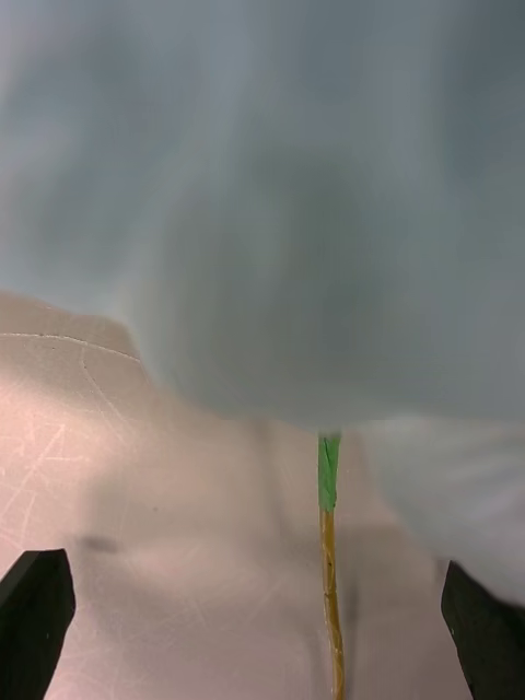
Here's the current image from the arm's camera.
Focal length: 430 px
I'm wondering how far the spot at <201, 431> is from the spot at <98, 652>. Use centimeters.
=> about 7.8 cm
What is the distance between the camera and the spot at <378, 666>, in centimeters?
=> about 11.9 cm
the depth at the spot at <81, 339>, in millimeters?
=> about 103 mm
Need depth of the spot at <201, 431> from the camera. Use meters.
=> about 0.107 m
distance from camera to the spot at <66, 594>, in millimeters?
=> about 101 mm
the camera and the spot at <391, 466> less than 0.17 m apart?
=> yes
